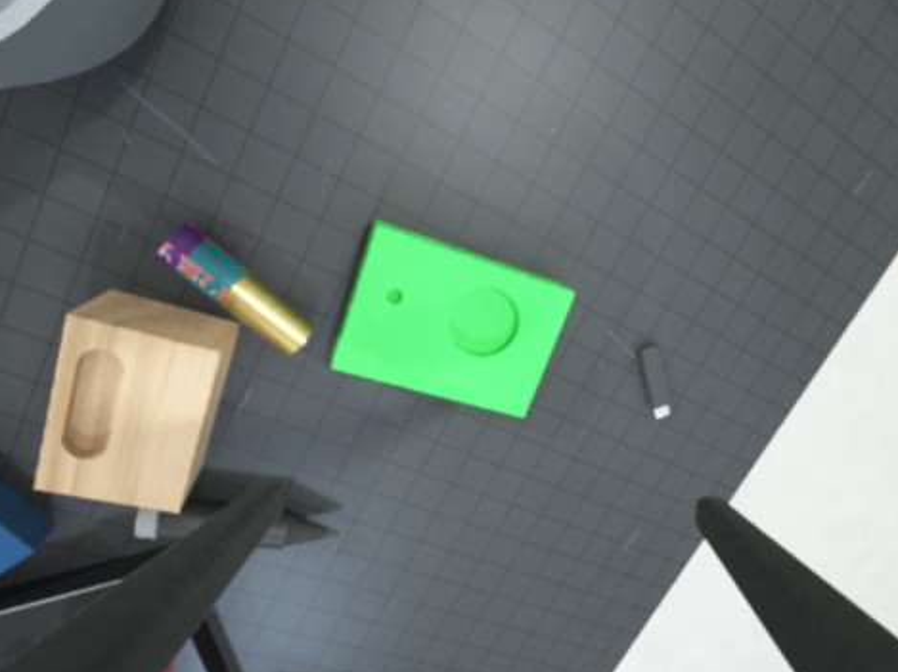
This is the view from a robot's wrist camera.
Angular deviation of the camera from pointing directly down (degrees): 20 deg
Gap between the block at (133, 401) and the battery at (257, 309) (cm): 0.5 cm
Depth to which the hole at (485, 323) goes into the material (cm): 0.6 cm
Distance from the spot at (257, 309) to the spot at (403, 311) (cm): 6.0 cm
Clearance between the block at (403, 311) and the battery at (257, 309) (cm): 1.1 cm
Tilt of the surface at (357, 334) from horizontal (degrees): 1 deg
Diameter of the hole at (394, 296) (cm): 0.7 cm
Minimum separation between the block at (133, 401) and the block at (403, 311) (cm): 4.2 cm
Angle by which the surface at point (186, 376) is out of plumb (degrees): 90 deg
